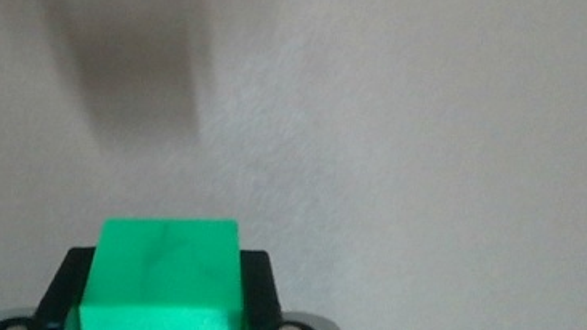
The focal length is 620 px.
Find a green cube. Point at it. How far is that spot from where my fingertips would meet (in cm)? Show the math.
Where the fingertips would meet: at (167, 312), depth ≈ 16.4 cm
Green cube: at (164, 303), depth ≈ 12.6 cm
Forward = object depth − fingertip depth = 12.6 − 16.4 = -3.8 cm
Right of the fingertips ≈ 0.2 cm
Down from the fingertips ≈ -1.6 cm
Straight-line distance = √(forward² + right² + down²) = √((-3.8)² + 0.2² + (-1.6)²) = 4.1 cm
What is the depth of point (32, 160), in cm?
22.4
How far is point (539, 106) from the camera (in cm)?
22.1
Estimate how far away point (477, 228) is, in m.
0.237
